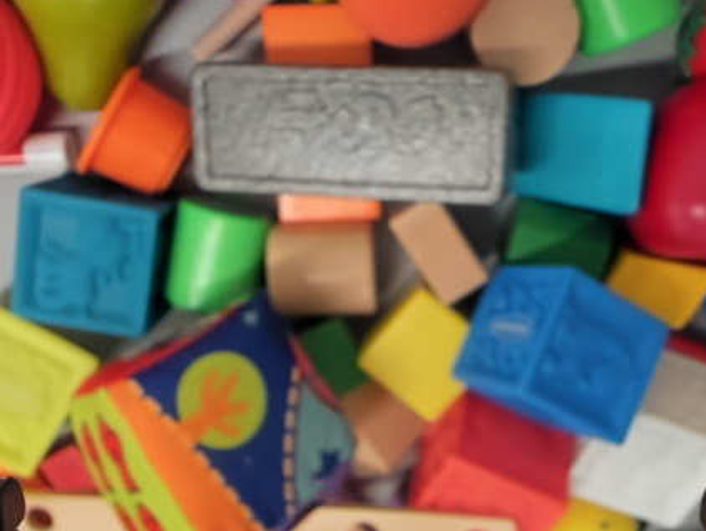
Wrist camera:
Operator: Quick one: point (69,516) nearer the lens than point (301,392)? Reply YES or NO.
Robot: NO.
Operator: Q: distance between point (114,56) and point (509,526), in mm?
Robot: 255 mm.
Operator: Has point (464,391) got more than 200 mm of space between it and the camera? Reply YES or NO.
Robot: YES.
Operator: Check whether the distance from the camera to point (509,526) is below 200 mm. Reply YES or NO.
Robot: NO.
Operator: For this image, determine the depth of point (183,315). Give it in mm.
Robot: 388 mm.
